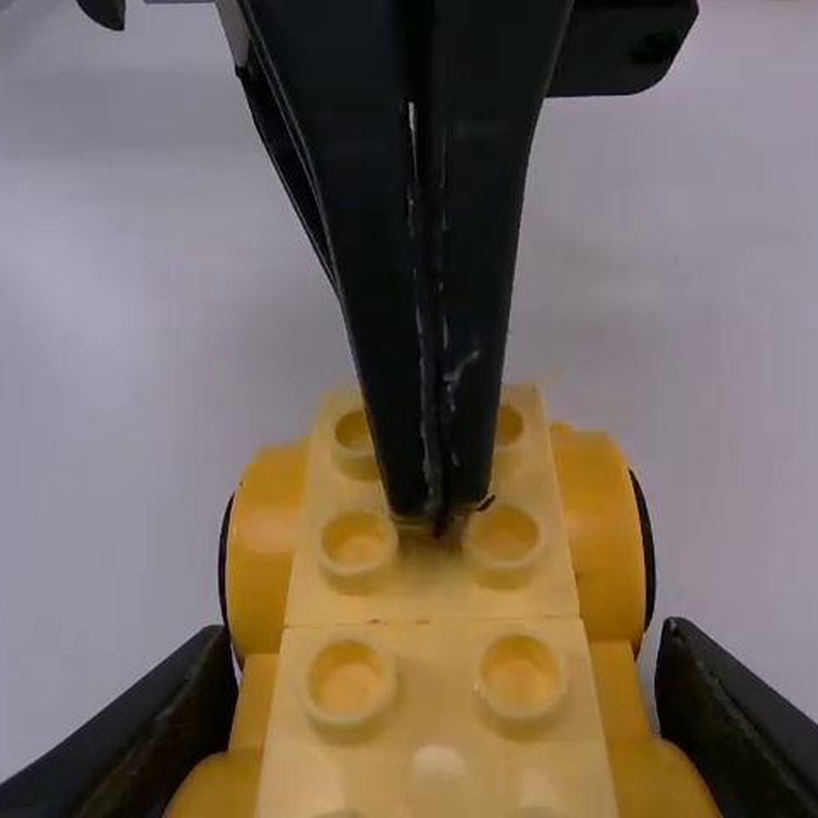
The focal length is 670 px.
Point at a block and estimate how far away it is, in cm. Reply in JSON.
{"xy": [445, 716], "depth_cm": 6.1}
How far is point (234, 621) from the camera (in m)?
0.084
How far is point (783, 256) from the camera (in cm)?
18.2
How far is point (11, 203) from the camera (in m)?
0.226
